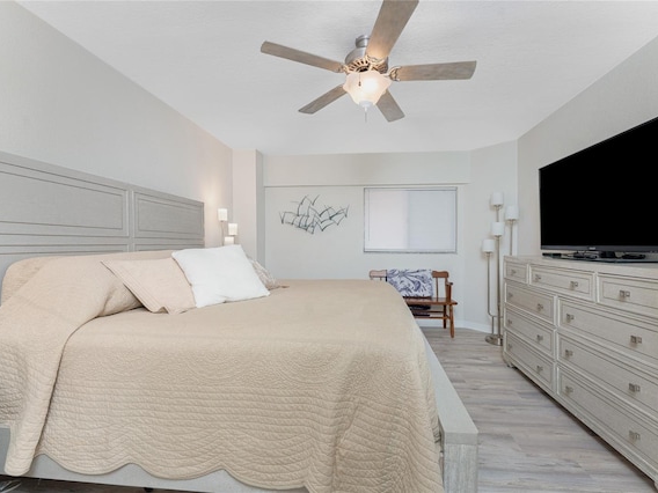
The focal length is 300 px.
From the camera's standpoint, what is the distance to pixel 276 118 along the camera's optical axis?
298cm

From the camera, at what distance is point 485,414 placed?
5.88 ft

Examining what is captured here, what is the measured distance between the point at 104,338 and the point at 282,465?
2.58 feet

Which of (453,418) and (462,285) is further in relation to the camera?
(462,285)

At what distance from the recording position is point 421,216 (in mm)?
3975

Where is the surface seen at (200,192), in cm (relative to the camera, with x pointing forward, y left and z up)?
(319, 133, 57)

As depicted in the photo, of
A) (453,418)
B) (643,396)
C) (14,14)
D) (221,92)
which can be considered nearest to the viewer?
(453,418)

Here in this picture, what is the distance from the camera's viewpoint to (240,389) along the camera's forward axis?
40.1 inches

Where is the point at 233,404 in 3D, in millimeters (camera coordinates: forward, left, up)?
(1025, 321, -538)

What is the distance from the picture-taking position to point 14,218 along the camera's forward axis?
1.52 metres

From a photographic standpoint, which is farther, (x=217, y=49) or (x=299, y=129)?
(x=299, y=129)

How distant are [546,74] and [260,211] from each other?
3.31 m

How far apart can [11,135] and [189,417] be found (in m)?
1.66

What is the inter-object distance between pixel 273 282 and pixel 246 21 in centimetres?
168

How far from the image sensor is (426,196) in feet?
13.0

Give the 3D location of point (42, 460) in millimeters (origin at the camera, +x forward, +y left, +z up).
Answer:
(1137, 1038, -778)

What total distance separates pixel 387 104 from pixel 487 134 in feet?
6.45

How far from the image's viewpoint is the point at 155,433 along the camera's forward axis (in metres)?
1.06

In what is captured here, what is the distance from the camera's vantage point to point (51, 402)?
1116mm

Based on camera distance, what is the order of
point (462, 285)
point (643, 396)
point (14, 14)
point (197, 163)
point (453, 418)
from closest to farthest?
point (453, 418), point (643, 396), point (14, 14), point (197, 163), point (462, 285)

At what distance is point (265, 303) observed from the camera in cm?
164

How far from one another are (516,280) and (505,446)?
1335 millimetres

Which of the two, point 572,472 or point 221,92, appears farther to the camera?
point 221,92
